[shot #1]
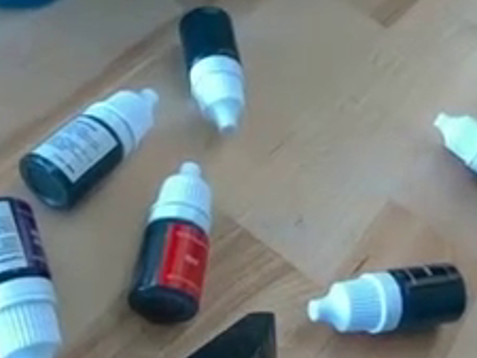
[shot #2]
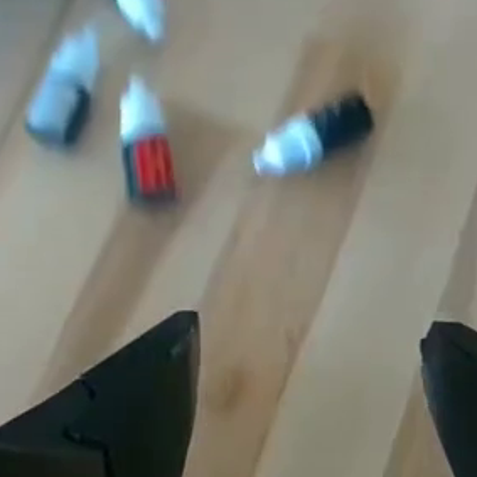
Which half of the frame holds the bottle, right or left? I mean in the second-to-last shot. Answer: left
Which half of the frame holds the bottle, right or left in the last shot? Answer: right
